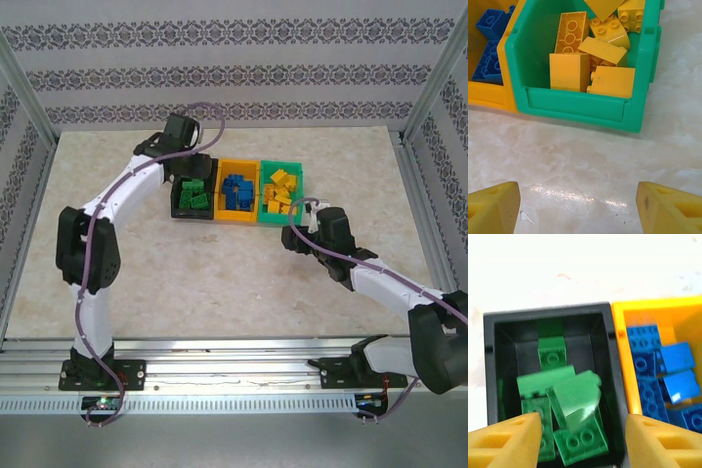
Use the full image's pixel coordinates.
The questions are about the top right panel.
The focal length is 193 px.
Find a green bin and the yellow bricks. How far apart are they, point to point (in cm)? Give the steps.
Green bin: at (577, 102), depth ≈ 16.8 cm
Yellow bricks: at (567, 71), depth ≈ 18.2 cm
Difference across the image ≈ 3.3 cm
Depth difference = 18.2 - 16.8 = 1.4 cm
Total distance = √(difference across the image² + depth difference²) = √(3.3² + 1.4²) = 3.6 cm
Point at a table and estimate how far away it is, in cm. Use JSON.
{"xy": [577, 156], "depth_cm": 19.3}
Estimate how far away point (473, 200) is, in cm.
7.1
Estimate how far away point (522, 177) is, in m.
0.201
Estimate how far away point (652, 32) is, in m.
0.128
